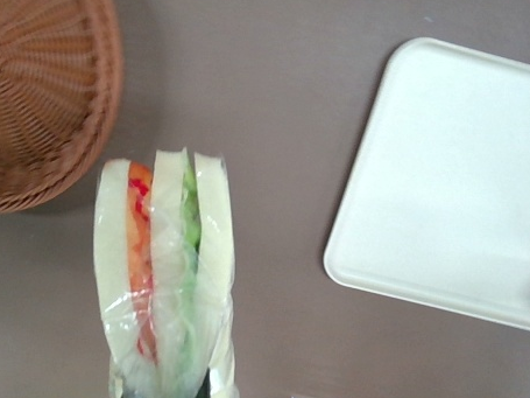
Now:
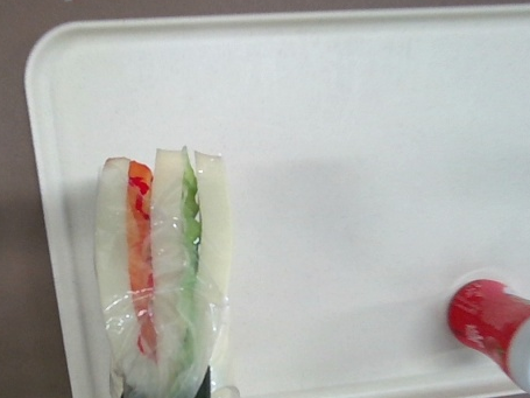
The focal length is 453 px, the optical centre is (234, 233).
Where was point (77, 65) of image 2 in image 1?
[418, 61]
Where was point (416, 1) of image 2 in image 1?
out of view
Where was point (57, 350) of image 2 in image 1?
[327, 218]
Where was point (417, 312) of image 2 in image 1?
out of view
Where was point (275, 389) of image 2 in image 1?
[433, 284]
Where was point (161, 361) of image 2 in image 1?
moved
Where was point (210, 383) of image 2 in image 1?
on the gripper
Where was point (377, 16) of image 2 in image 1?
out of view
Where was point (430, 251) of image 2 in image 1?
out of view
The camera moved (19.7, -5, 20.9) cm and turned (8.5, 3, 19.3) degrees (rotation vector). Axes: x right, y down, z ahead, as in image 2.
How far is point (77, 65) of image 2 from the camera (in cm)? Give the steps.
Same point in image 1: (418, 61)
Lens distortion: small
Corrected for the turn = (418, 61) rotated by (-8.5, -3, -19.3) degrees = (331, 92)
Shift in x = 331 - 77 = 254 px
Pixels from centre = 331 - 234 = 97 px
Depth = (focal length × move right - pixels from centre × move ahead) / shift = (453 × 19.7 - 97 × 20.9) / 254 = (8924.1 - 2027.3) / 254 = 6896.8 / 254 = 27.2 cm
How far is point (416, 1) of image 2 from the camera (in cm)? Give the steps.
Same point in image 1: out of view, so can't triangulate
Estimated depth ≈ 28.2 cm
